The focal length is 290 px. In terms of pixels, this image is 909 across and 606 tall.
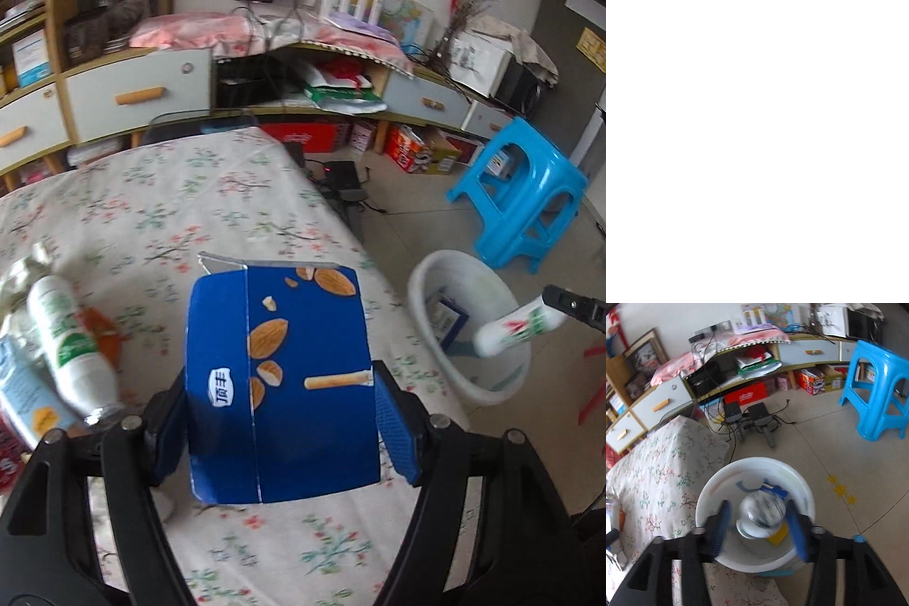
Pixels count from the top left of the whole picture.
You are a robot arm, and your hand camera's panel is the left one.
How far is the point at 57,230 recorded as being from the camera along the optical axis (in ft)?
0.698

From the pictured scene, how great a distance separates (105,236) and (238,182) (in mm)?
152

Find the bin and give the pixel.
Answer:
(439,270)

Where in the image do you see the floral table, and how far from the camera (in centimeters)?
(201, 204), 26.2 centimeters

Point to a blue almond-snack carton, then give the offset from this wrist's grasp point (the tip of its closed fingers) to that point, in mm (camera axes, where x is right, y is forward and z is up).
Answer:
(278, 377), offset (0, -34, 4)

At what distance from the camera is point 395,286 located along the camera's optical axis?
0.678m

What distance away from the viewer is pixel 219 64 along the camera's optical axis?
50.2cm

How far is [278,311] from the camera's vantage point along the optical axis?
0.348ft

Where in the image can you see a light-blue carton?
[21,389]

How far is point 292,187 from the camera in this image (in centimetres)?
29.7

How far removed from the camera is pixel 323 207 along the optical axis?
290mm

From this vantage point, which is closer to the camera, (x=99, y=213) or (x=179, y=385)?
(x=179, y=385)

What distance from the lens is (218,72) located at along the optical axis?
0.526 m

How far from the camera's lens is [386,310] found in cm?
23.8

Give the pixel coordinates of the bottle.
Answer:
[513,328]

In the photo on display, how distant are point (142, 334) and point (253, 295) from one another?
0.430 feet

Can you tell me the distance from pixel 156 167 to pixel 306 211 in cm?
18.9

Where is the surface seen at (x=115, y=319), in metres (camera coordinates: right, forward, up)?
(-0.144, 0.188, -0.014)

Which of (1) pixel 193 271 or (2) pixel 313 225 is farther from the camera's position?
(2) pixel 313 225

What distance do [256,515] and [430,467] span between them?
5.25 inches

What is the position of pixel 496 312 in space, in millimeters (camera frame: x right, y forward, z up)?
(266, 329, -15)
